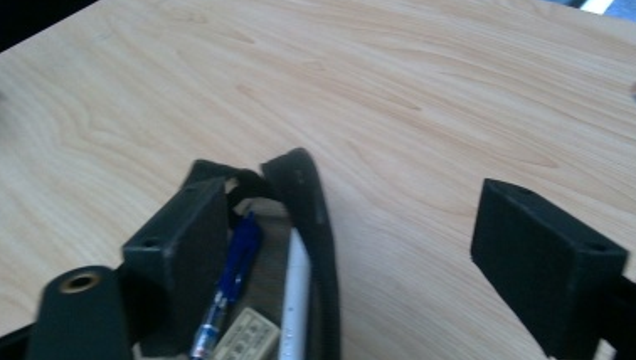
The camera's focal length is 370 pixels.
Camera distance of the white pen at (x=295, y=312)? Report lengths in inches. 7.4 in
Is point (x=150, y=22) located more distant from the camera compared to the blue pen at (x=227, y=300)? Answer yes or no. Yes
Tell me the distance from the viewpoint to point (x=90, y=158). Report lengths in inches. 11.1 in
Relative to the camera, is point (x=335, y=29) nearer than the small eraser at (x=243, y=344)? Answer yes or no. No
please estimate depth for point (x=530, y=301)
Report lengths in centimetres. 7.9 cm
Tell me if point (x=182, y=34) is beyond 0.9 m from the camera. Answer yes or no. No
